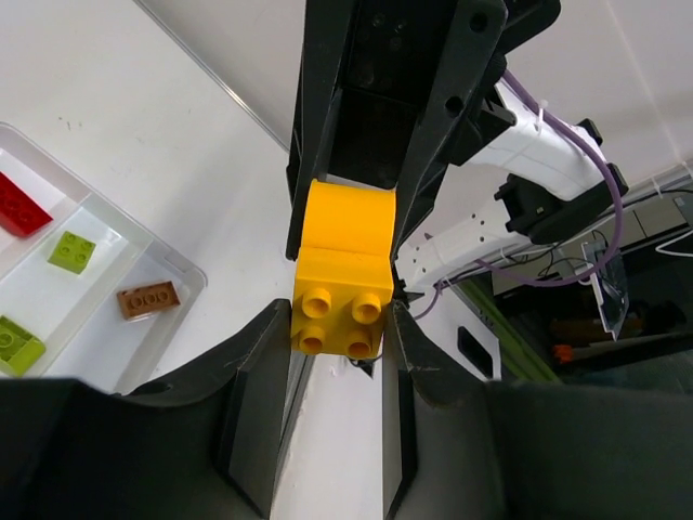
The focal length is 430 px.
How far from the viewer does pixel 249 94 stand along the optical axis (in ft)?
2.682

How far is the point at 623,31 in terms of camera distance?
0.646 m

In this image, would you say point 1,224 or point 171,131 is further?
point 171,131

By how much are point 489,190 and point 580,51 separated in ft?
0.948

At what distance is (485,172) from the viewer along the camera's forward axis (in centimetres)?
85.2

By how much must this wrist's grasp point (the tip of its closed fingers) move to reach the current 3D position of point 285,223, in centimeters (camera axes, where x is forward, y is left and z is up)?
(59.0, 10.0, 8.6)

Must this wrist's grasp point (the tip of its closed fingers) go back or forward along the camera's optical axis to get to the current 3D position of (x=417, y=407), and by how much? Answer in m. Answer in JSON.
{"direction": "back", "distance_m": 0.092}

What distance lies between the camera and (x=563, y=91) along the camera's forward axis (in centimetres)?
71.8

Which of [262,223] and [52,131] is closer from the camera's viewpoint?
[52,131]

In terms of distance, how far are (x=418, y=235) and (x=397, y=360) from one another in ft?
2.990

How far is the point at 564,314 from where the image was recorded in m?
3.872

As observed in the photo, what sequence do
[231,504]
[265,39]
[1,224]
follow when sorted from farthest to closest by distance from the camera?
[265,39] > [1,224] > [231,504]

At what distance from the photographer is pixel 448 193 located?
35.47 inches

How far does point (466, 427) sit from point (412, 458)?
0.068 ft

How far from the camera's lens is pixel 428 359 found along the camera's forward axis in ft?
0.303

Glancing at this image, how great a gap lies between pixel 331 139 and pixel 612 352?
4479 millimetres

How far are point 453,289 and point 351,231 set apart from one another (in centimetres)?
102.5

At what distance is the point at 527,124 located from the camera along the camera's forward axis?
0.364m

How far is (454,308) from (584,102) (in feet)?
1.817

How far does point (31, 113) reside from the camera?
1.579ft

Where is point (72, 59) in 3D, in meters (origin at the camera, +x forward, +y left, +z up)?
(0.548, 0.358, 0.267)

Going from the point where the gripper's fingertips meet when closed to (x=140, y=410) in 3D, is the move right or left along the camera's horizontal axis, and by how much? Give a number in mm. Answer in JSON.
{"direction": "left", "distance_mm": 16}

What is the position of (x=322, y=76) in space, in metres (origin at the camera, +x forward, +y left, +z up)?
(0.179, 0.010, 0.079)

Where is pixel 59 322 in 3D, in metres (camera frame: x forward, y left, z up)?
(0.415, 0.283, -0.057)

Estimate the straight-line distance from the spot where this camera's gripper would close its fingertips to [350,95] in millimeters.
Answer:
113

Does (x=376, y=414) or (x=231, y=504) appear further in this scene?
(x=376, y=414)

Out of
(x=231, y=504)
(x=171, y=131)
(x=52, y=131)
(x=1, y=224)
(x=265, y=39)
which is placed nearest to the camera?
(x=231, y=504)
